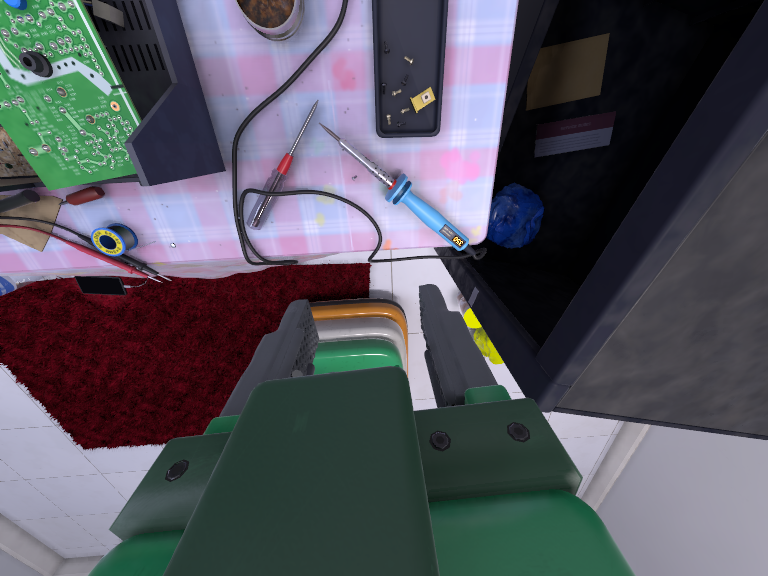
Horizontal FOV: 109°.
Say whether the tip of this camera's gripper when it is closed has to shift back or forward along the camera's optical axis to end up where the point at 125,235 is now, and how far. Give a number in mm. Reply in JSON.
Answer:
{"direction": "forward", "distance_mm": 183}

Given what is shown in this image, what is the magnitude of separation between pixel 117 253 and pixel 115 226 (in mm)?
34

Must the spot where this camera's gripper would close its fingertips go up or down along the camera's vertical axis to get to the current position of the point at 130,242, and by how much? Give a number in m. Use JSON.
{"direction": "up", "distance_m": 0.072}

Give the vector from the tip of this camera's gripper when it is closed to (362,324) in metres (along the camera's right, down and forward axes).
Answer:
(-0.059, 0.103, 0.721)

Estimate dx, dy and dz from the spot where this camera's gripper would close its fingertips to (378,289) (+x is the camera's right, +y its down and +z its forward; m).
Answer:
(-0.011, -0.009, 0.885)

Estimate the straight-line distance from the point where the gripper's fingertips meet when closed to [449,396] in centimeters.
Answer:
8.0

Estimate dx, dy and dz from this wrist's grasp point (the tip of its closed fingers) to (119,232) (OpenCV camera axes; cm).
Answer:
(-31.5, -8.2, 17.8)

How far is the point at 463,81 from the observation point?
0.293 meters

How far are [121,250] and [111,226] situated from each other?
0.033 m

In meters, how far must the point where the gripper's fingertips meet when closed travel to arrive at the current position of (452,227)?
0.233

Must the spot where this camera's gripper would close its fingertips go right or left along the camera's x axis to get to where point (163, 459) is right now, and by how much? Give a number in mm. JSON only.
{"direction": "left", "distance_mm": 43}

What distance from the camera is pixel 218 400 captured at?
125.5 centimetres

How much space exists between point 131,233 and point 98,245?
0.035 m

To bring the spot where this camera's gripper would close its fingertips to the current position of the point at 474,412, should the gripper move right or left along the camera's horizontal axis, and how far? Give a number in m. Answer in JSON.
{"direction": "right", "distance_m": 0.032}

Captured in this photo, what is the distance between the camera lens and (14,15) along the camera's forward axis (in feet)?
0.620

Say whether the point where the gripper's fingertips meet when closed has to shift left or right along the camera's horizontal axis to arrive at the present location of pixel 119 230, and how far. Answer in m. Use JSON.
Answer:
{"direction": "left", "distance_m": 0.316}

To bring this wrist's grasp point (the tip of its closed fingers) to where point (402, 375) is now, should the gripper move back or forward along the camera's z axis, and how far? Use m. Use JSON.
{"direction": "back", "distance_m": 0.105}

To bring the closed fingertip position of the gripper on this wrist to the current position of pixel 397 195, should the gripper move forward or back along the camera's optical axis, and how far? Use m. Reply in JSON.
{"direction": "forward", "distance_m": 0.163}

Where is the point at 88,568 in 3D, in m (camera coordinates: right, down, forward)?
(-2.020, 1.918, 1.870)

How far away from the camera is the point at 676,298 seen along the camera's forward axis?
0.297 meters
